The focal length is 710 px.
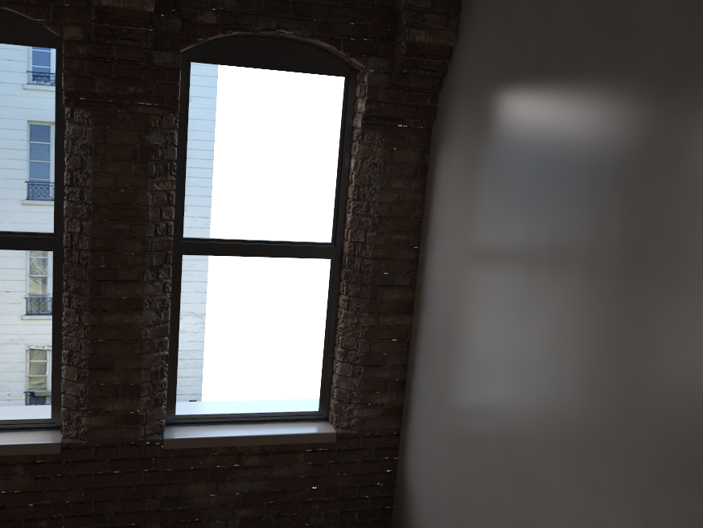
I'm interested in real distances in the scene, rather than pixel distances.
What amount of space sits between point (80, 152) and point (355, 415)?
2.06 m

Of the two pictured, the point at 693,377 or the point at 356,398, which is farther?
the point at 356,398

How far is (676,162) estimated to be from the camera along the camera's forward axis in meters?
2.04

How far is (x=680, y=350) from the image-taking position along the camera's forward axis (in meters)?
2.01

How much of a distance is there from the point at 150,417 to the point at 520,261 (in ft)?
7.07

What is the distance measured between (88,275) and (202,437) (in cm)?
107

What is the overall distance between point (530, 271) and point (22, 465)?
2.73 m

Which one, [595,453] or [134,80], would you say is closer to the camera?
[595,453]

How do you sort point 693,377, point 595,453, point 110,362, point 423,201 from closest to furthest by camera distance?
point 693,377 < point 595,453 < point 110,362 < point 423,201

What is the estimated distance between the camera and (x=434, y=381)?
12.2 feet

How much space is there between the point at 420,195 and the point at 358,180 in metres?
0.35

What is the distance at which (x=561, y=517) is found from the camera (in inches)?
101

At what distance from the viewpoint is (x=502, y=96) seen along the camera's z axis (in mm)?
3063

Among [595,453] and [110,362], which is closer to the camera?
[595,453]

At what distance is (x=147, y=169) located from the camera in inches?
138

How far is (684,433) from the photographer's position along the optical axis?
199cm

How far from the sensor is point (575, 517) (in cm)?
249

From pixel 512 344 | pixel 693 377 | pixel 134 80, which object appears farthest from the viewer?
pixel 134 80

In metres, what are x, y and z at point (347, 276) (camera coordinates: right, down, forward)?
(-0.02, 0.07, 3.97)

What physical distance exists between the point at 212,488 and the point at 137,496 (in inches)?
15.8

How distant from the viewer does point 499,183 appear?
3.08 metres

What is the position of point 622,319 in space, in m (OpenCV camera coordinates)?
(0.85, 0.17, 2.26)

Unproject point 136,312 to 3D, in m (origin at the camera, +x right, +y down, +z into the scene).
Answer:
(-1.10, 0.25, 3.65)
